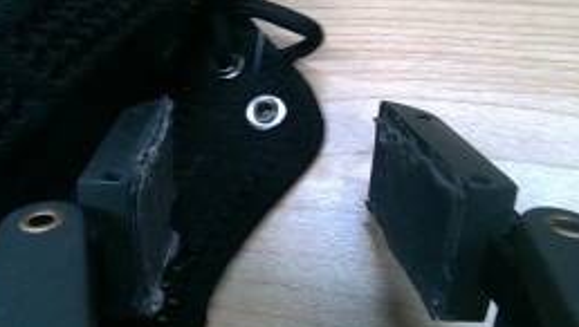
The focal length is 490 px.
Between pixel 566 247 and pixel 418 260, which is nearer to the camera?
pixel 566 247

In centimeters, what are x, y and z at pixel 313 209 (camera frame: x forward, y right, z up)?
(12.4, 0.5, -1.1)

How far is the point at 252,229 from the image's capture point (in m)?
0.121

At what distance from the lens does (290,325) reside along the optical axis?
0.113 meters

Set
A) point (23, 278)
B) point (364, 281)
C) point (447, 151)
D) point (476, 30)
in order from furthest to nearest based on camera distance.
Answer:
point (476, 30) → point (364, 281) → point (447, 151) → point (23, 278)

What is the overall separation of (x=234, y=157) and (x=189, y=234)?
0.075 feet

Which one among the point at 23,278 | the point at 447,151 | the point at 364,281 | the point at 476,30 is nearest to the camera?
the point at 23,278

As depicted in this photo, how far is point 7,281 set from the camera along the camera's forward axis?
0.173 ft

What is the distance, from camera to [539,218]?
0.237ft

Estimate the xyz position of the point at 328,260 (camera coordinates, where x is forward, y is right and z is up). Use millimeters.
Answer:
(119, 9, -23)

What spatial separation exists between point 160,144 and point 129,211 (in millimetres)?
19

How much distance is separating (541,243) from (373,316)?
54 mm

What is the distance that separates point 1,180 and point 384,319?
0.275 ft

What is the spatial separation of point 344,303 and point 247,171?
0.126 feet

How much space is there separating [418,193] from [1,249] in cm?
6.4

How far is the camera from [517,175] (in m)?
0.124

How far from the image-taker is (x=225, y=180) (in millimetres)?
123

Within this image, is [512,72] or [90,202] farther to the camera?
[512,72]

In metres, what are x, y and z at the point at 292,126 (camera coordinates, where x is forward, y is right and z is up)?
(0.129, 0.001, 0.010)

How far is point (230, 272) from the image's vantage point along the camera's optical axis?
0.388ft

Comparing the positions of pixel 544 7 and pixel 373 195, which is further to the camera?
pixel 544 7

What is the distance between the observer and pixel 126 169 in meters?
0.071

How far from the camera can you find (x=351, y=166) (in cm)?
12.8
